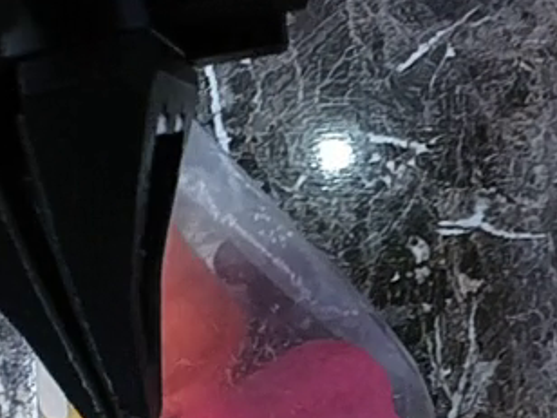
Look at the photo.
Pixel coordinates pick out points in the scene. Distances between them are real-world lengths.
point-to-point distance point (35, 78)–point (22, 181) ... 0.8 in
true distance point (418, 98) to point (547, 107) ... 3.6 in
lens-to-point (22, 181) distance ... 3.7 in
